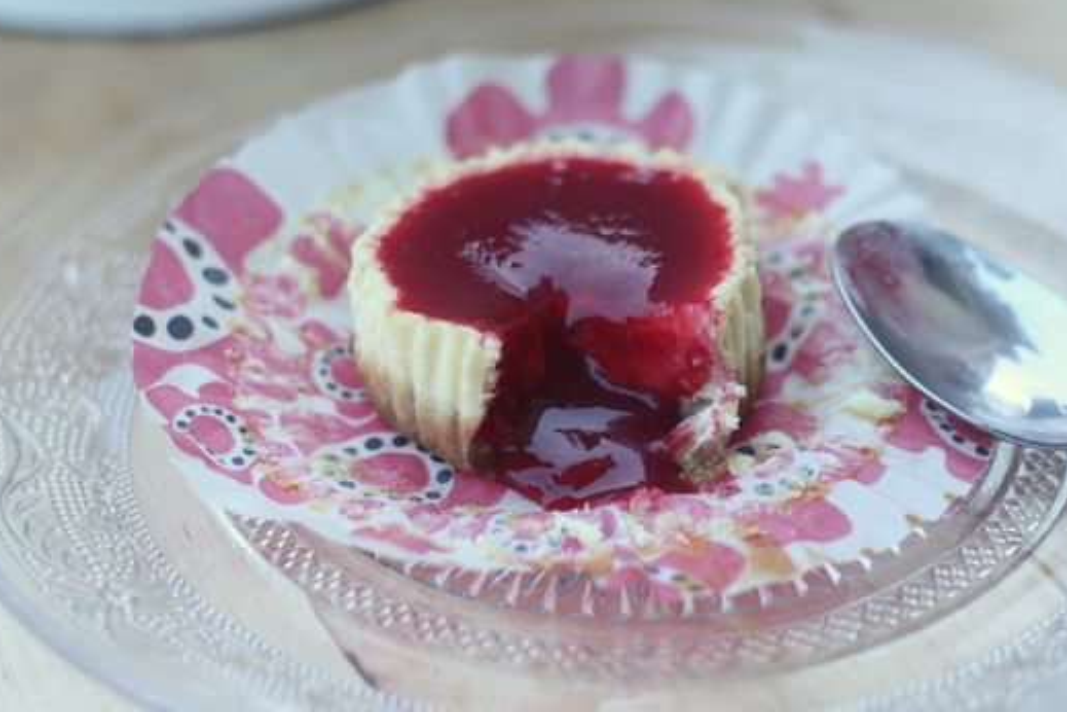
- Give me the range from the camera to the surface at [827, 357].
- It's 33.9cm away.
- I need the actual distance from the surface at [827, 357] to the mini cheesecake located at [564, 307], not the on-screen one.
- Somewhere around 3.9cm.
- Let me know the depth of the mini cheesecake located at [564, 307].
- It's 33.4cm away.
